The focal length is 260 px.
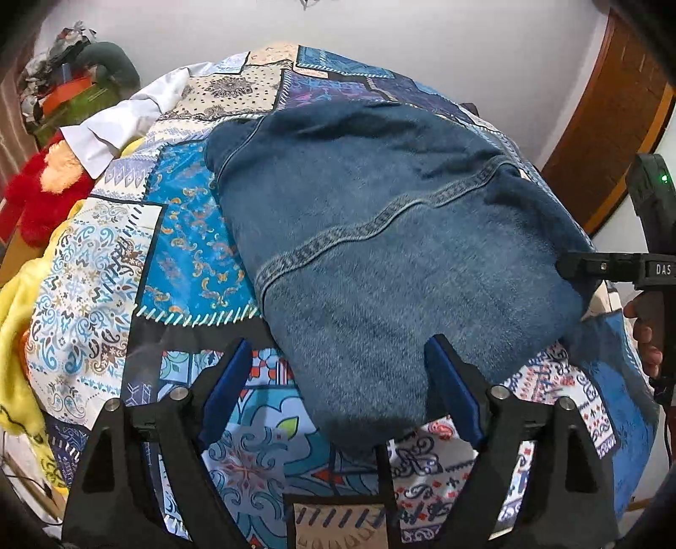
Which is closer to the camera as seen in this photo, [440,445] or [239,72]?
[440,445]

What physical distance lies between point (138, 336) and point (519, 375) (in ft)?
1.041

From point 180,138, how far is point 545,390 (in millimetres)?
528

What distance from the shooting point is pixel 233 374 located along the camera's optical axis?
8.8 cm

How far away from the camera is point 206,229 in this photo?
261mm

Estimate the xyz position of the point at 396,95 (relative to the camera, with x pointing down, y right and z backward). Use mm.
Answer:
(-337, 109, -405)

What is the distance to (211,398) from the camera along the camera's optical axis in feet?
0.225

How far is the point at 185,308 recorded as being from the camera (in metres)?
0.217

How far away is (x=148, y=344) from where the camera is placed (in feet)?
0.603

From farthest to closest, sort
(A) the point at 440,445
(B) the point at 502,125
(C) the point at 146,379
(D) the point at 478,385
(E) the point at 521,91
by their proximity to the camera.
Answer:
(B) the point at 502,125
(E) the point at 521,91
(C) the point at 146,379
(A) the point at 440,445
(D) the point at 478,385

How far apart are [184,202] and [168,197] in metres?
0.025

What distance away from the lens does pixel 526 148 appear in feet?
5.093

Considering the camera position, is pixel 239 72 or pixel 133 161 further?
pixel 239 72

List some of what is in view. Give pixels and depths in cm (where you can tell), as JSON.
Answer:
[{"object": "green box", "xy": [86, 107]}, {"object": "white cloth", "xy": [127, 123]}, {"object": "yellow blanket", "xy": [17, 317]}, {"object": "patchwork bedspread", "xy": [190, 262], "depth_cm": 24.0}, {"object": "wooden door", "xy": [613, 127]}]

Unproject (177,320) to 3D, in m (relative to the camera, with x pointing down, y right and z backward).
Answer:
(0.046, -0.152, -0.208)

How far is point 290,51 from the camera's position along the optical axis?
1.581 feet

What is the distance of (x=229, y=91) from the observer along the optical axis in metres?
0.407

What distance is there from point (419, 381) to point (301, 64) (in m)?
0.683
